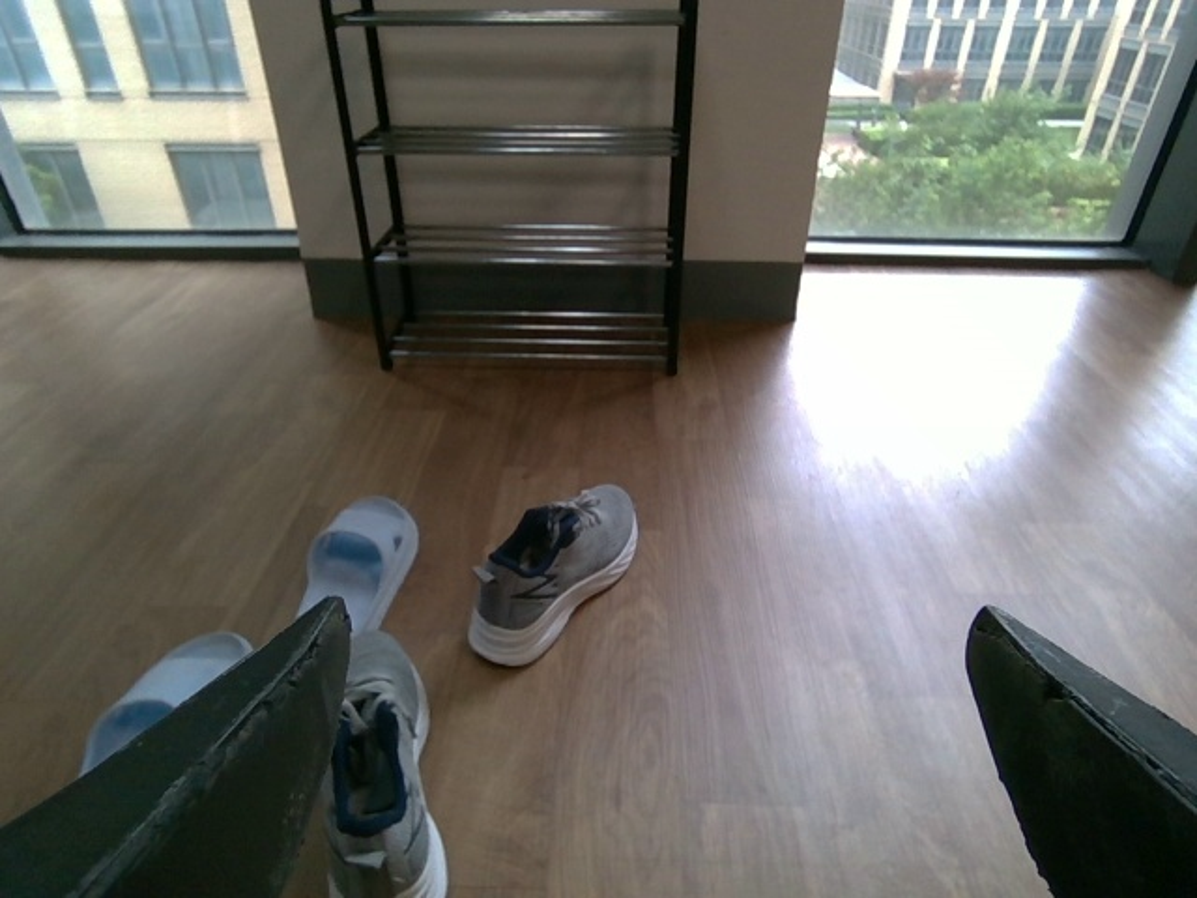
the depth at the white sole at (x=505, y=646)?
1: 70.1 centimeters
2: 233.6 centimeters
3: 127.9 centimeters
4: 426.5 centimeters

1

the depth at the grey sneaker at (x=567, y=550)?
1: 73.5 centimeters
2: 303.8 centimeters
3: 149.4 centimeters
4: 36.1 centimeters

1

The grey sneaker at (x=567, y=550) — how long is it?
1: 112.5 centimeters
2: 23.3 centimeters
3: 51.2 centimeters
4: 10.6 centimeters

2

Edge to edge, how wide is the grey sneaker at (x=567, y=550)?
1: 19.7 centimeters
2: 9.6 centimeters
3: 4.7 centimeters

2

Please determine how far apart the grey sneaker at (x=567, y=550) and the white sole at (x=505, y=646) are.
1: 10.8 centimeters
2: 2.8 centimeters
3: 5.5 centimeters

1

